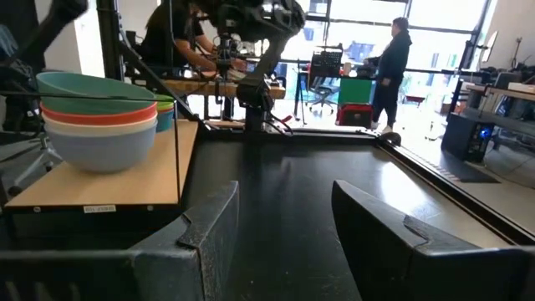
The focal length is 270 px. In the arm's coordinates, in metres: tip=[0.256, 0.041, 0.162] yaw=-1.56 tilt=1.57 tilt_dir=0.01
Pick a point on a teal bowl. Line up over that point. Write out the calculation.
Teal bowl: pixel (101, 105)
Spot straight below the gripper: below the picture
Gap right in the picture ≈ -0.229 m
Gap up in the picture ≈ 0.264 m
Picture right, in the arm's axes = (cos(yaw), sin(yaw)) = (cos(-1.56), sin(-1.56)) = (0.011, -1.000)
Picture up, in the arm's axes = (-sin(yaw), cos(yaw)) = (1.000, 0.011)
Move = gap right × picture right + gap up × picture up = -0.229 × (0.011, -1.000) + 0.264 × (1.000, 0.011) = (0.261, 0.232) m
New position = tip + move = (0.256, 0.041) + (0.261, 0.232) = (0.517, 0.273) m
Distance to move = √(0.261² + 0.232²) = 0.349 m
Lined up before moving (within 0.02 m)? 0.349 ≥ 0.02, so no
